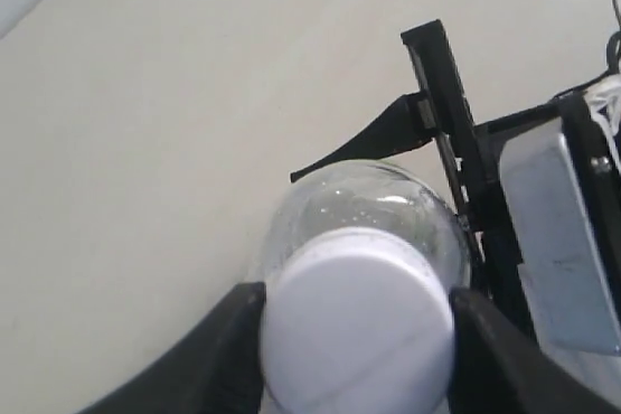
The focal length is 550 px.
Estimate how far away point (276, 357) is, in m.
0.102
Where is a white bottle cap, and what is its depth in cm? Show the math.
Position in the image: (359, 328)
Endpoints: (261, 335), (453, 335)
Span in the image = 453 - 261 = 192 px
Real span ≈ 3.6 cm
Depth = focal length · real span / span in the image = 550 · 3.6 / 192 = 10.3 cm
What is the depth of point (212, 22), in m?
0.388
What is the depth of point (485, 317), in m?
0.098
